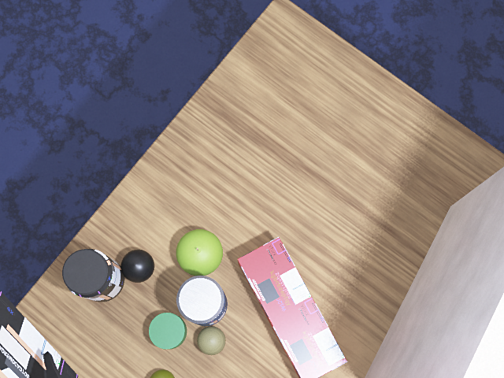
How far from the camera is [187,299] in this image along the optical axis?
1.048 meters

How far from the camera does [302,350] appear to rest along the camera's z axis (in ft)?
3.546

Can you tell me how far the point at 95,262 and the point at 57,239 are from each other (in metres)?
0.863

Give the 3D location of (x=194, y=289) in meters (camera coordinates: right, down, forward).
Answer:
(-0.079, 0.139, 1.051)

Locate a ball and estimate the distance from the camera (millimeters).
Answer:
(211, 340), 1114 millimeters

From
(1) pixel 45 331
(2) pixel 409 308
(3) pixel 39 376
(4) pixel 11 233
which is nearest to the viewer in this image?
(3) pixel 39 376

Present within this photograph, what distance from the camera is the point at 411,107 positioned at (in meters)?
1.230

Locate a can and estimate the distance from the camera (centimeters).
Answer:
(201, 301), 104.7 centimeters

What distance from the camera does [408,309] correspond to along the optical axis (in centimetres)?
107.7

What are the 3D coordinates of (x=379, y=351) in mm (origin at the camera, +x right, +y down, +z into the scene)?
(190, 242, 1131)

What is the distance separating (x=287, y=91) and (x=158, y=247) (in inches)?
12.83

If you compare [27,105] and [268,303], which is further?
[27,105]

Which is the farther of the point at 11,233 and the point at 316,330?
the point at 11,233

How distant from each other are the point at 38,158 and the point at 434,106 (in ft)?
3.546

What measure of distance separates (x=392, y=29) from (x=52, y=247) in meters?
1.029

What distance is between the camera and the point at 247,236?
3.900 ft

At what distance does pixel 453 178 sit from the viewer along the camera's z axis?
1205 mm

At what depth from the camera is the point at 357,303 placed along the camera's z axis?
1.166m

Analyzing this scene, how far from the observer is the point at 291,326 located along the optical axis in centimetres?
108.8
